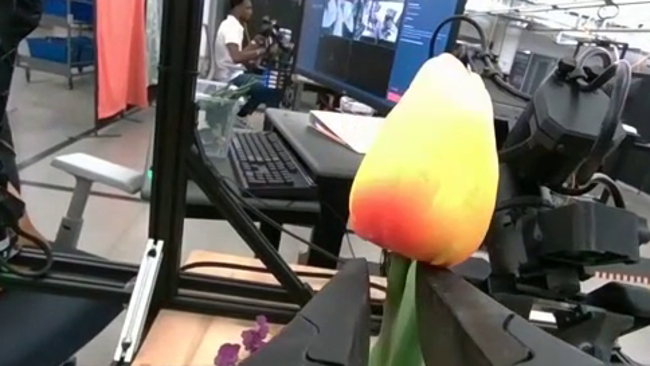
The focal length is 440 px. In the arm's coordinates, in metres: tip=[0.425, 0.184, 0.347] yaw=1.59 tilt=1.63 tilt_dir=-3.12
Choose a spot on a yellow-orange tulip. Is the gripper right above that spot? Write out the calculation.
Yellow-orange tulip: pixel (423, 190)
Spot straight below the gripper: (391, 280)
Error right in the image ≈ 0.002 m
Error up in the image ≈ -0.004 m
Image right, in the arm's axes = (cos(yaw), sin(yaw)) = (cos(1.59), sin(1.59)) = (-0.019, 1.000)
Image up, in the arm's axes = (-sin(yaw), cos(yaw)) = (-1.000, -0.019)
Move = error right × image right + error up × image up = 0.002 × (-0.019, 1.000) + (-0.004) × (-1.000, -0.019) = (0.004, 0.002) m
New position = tip + move = (0.425, 0.184) + (0.004, 0.002) = (0.429, 0.186) m
Length of the move = √(0.004² + 0.002²) = 0.004 m
Lined up (within 0.02 m)? 0.004 < 0.02, so yes
